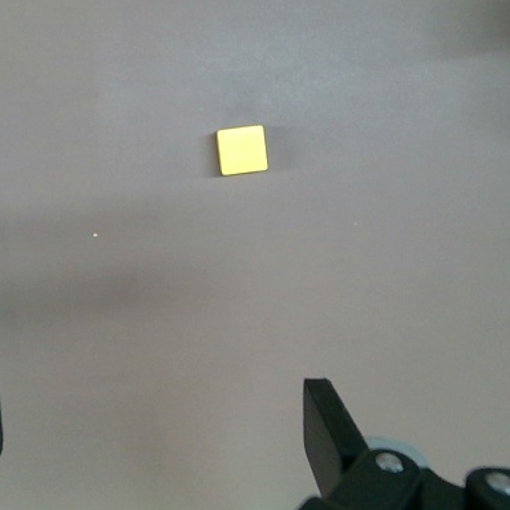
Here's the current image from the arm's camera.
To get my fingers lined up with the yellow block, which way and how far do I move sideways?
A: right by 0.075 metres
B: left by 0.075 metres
A
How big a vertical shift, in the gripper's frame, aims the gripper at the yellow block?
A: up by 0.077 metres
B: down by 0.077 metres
A
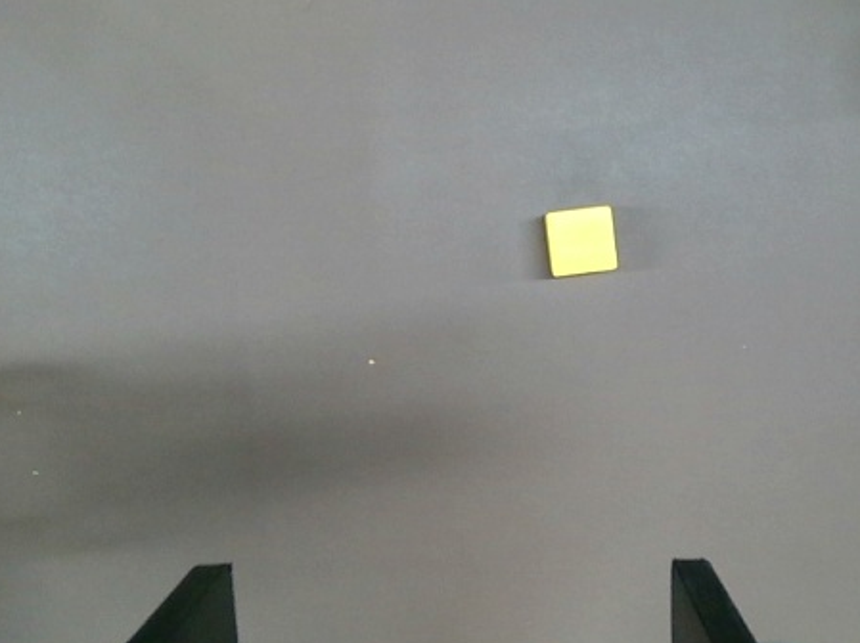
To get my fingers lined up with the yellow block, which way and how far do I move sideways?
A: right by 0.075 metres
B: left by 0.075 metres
A
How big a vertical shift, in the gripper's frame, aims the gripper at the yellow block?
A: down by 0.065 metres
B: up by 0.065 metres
B
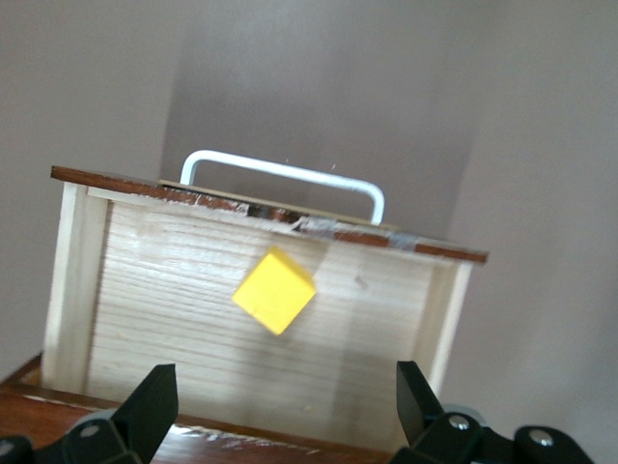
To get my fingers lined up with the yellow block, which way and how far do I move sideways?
Left by 0.015 metres.
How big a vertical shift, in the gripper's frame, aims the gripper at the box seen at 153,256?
Up by 0.018 metres.
